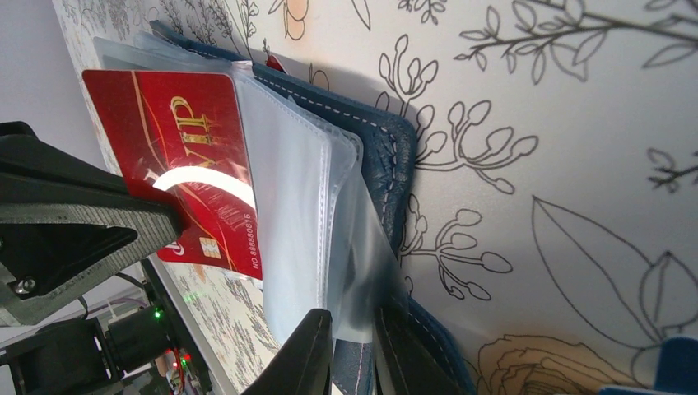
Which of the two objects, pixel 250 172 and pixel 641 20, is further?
pixel 250 172

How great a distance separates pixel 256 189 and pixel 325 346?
59 millimetres

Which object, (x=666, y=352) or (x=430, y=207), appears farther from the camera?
(x=430, y=207)

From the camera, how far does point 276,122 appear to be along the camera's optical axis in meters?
0.093

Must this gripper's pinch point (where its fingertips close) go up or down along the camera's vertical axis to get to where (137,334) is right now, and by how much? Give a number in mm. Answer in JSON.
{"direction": "down", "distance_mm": 120}

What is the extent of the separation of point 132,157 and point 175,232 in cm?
3.3

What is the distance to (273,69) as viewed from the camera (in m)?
0.099

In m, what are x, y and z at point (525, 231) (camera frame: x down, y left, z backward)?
(0.005, -0.029, -0.059)

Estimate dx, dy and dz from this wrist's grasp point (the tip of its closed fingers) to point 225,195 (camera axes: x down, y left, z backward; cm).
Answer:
(-3.6, 4.8, -3.4)

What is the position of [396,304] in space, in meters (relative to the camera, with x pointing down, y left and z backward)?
(0.026, -0.012, -0.089)

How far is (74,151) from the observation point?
21.74 inches

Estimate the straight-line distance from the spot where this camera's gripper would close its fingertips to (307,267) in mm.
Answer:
21

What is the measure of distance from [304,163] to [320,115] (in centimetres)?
1.2

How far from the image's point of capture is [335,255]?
8.6 centimetres

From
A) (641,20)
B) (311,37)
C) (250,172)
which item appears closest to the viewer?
(641,20)

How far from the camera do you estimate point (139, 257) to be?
0.483ft

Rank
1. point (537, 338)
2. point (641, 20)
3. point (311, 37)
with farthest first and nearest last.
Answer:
point (311, 37) → point (537, 338) → point (641, 20)

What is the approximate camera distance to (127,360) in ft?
1.286

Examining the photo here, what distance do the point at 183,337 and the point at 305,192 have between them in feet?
1.290

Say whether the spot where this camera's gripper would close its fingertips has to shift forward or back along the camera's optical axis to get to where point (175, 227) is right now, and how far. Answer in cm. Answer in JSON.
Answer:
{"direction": "forward", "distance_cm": 4.8}

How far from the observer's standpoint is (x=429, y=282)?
0.080m

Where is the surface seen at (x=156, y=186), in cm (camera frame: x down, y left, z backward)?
(-0.6, 7.5, -13.7)

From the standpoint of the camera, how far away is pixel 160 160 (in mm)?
128

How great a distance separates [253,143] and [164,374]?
17.45 inches

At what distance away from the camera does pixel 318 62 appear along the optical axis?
0.281 ft

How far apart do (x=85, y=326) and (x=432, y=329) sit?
1.458 ft
